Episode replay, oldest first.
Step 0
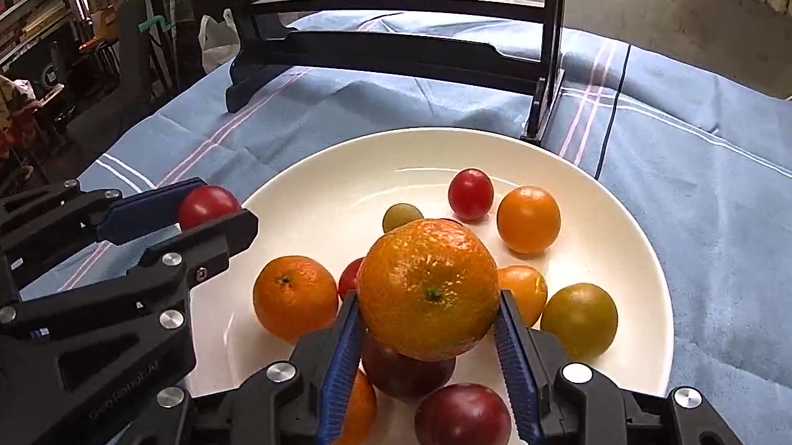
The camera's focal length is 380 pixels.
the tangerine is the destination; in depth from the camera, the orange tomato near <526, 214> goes closer
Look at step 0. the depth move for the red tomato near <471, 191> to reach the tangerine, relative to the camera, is closer
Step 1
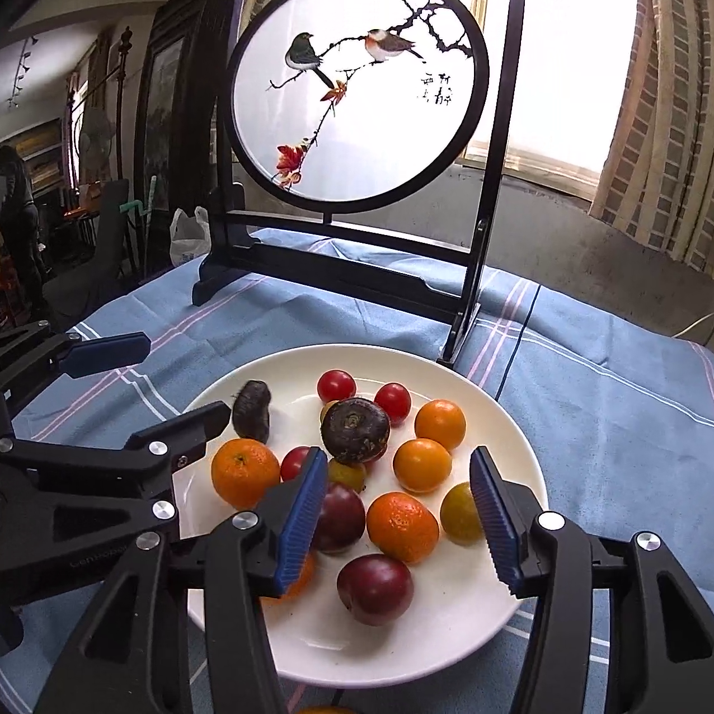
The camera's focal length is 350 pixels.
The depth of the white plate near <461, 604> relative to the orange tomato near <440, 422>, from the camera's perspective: closer.
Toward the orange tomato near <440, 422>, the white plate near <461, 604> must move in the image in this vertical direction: up.
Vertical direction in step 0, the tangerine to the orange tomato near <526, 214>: up.
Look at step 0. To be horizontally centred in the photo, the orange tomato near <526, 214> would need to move left.
